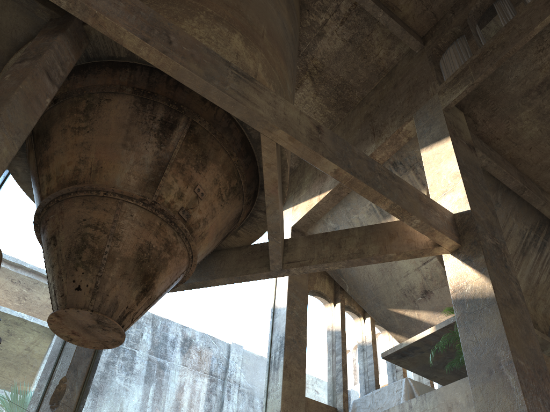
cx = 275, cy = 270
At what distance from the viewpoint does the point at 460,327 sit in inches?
240

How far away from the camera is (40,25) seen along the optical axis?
538 centimetres

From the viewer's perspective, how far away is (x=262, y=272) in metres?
7.43

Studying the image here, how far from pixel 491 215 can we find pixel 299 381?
186 inches

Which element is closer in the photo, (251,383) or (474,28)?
(474,28)

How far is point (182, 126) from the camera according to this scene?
5.59 m

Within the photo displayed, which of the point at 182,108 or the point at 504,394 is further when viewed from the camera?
the point at 182,108

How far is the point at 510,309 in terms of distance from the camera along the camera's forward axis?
19.3 feet

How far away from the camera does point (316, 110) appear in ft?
38.4

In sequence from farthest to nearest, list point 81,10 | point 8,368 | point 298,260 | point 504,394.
point 8,368
point 298,260
point 504,394
point 81,10

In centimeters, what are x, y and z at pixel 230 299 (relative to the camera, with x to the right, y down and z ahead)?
(-267, 175, 2813)

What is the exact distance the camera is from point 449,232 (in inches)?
262

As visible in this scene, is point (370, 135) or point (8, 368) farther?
point (8, 368)

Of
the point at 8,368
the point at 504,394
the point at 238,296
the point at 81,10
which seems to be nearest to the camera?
the point at 81,10

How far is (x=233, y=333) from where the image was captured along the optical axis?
27.9 metres

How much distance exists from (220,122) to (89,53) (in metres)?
1.67

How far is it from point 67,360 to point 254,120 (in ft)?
15.6

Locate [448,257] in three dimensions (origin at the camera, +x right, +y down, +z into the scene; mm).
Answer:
(2496, -173, 6800)

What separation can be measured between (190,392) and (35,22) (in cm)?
4731

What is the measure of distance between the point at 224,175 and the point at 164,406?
4566 centimetres

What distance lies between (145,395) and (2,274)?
17.5 meters

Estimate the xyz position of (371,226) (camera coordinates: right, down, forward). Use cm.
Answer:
(150, -67, 734)

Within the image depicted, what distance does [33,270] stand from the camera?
40.4m
